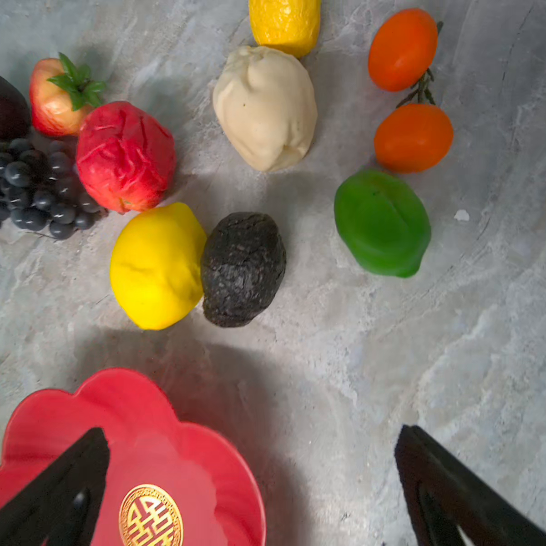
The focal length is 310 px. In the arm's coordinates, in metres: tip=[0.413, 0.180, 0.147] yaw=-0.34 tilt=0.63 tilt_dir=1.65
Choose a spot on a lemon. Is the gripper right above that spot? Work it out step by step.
Lemon: at (162, 240)
Going straight down, the gripper lands at: (301, 362)
Gap right in the image: about -0.083 m
Gap up in the image: about 0.080 m
Image right, in the arm's axes = (cos(yaw), sin(yaw)) = (cos(-0.34), sin(-0.34)) = (0.943, -0.333)
Image up, in the arm's axes = (-sin(yaw), cos(yaw)) = (0.333, 0.943)
Move = gap right * image right + gap up * image up = -0.083 * (0.943, -0.333) + 0.080 * (0.333, 0.943) = (-0.052, 0.103) m
New position = tip + move = (0.413, 0.180) + (-0.052, 0.103) = (0.361, 0.283) m
Distance to move = sqrt((-0.052)^2 + 0.103^2) = 0.115 m
Lined up (within 0.02 m)? 0.115 >= 0.02, so no
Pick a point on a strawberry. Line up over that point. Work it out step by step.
Strawberry: at (64, 97)
Going straight down, the gripper lands at: (301, 362)
Gap right in the image: about -0.184 m
Gap up in the image: about 0.198 m
Image right, in the arm's axes = (cos(yaw), sin(yaw)) = (cos(-0.34), sin(-0.34)) = (0.943, -0.333)
Image up, in the arm's axes = (-sin(yaw), cos(yaw)) = (0.333, 0.943)
Move = gap right * image right + gap up * image up = -0.184 * (0.943, -0.333) + 0.198 * (0.333, 0.943) = (-0.108, 0.248) m
New position = tip + move = (0.413, 0.180) + (-0.108, 0.248) = (0.305, 0.428) m
Distance to move = sqrt((-0.108)^2 + 0.248^2) = 0.270 m
Lined up already (within 0.02 m)? 0.270 >= 0.02, so no
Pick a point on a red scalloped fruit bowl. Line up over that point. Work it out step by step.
Red scalloped fruit bowl: at (180, 480)
Going straight down, the gripper lands at: (301, 362)
Gap right in the image: about -0.099 m
Gap up in the image: about -0.091 m
Image right, in the arm's axes = (cos(yaw), sin(yaw)) = (cos(-0.34), sin(-0.34)) = (0.943, -0.333)
Image up, in the arm's axes = (-sin(yaw), cos(yaw)) = (0.333, 0.943)
Move = gap right * image right + gap up * image up = -0.099 * (0.943, -0.333) + (-0.091) * (0.333, 0.943) = (-0.124, -0.053) m
New position = tip + move = (0.413, 0.180) + (-0.124, -0.053) = (0.289, 0.127) m
Distance to move = sqrt((-0.124)^2 + (-0.053)^2) = 0.135 m
Lined up already (within 0.02 m)? 0.135 >= 0.02, so no
